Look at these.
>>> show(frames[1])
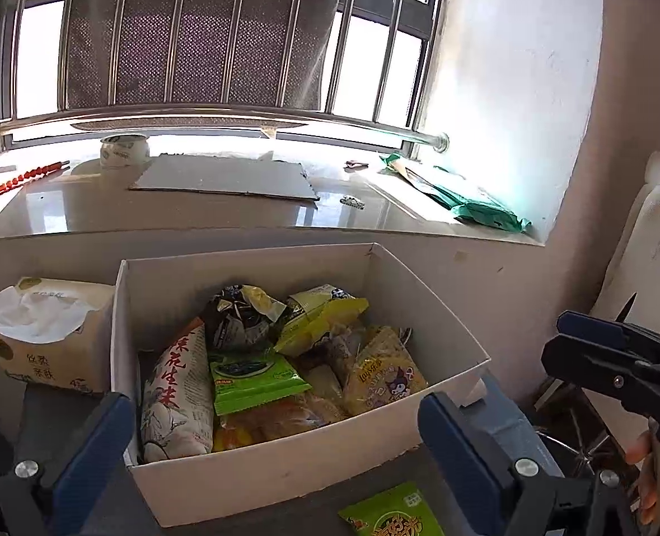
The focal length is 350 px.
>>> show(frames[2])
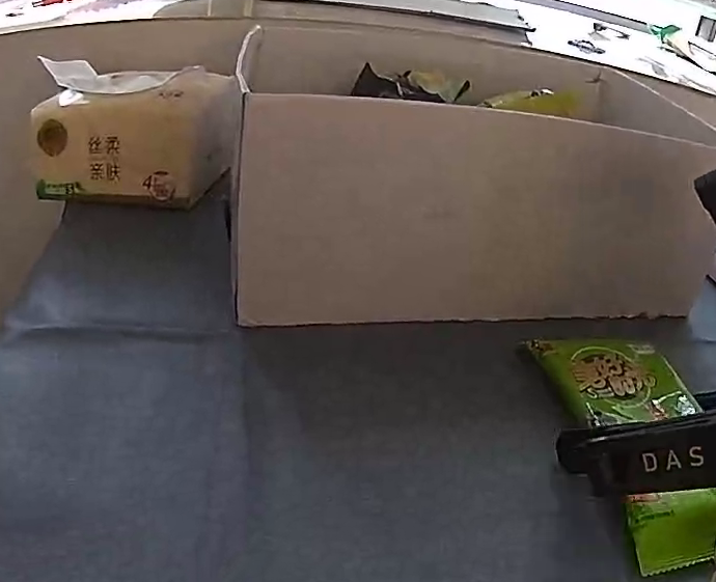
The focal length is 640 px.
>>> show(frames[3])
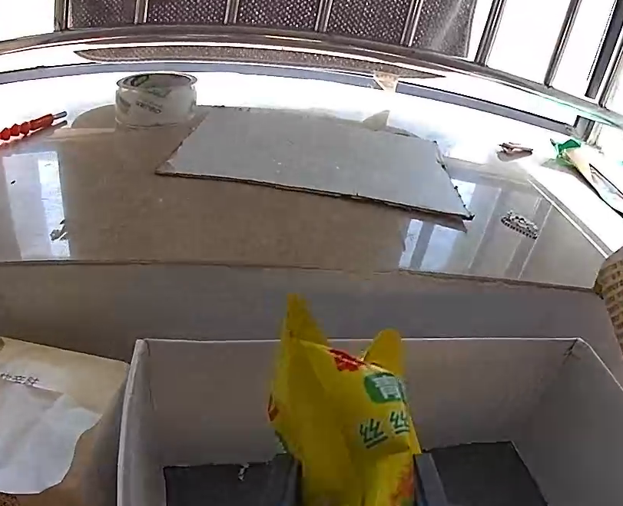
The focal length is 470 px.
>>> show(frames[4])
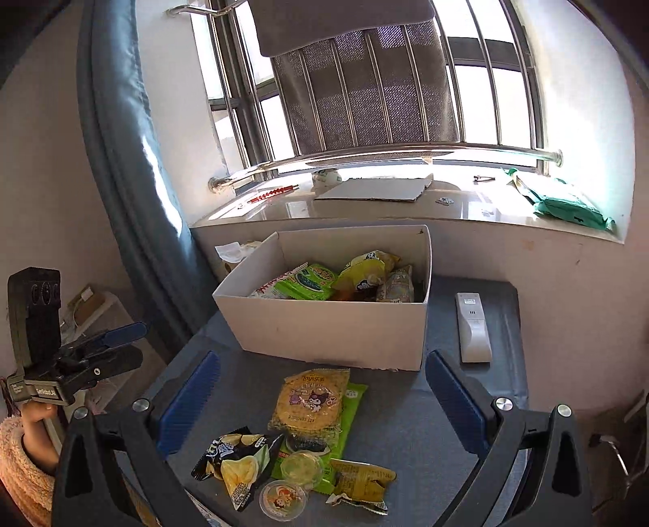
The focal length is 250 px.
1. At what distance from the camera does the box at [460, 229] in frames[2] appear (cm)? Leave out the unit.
31.4
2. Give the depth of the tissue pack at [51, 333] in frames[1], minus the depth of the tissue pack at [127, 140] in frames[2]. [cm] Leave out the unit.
-19.5
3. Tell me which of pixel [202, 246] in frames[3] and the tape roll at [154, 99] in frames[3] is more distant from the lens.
tape roll at [154, 99] in frames[3]
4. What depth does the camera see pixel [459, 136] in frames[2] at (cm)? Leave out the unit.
28.7
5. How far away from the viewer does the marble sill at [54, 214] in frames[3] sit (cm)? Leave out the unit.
32.7
